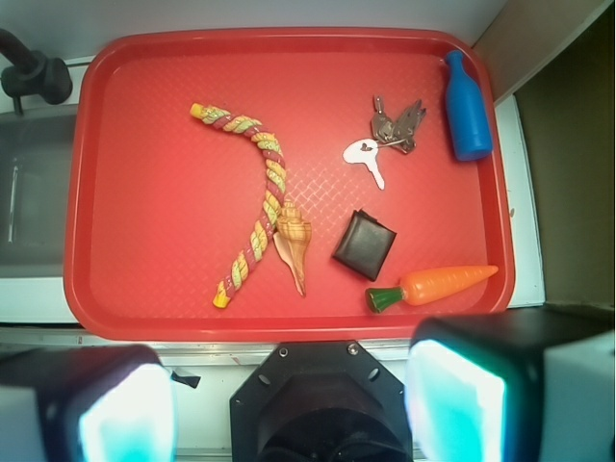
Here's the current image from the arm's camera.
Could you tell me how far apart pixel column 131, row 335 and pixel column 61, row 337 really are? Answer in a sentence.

My estimate is 7.9 centimetres.

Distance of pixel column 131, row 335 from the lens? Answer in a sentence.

That's 27.9 centimetres.

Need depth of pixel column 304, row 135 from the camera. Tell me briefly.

Around 30.5 centimetres.

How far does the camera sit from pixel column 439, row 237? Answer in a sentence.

I'd estimate 29.3 centimetres.

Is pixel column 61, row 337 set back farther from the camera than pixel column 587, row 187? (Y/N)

Y.

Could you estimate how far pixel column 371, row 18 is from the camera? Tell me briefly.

Looks like 29.4 centimetres.

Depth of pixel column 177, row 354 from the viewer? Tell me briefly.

Approximately 28.6 centimetres.

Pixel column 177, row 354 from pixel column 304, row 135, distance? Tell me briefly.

Roughly 23.7 centimetres in a straight line.

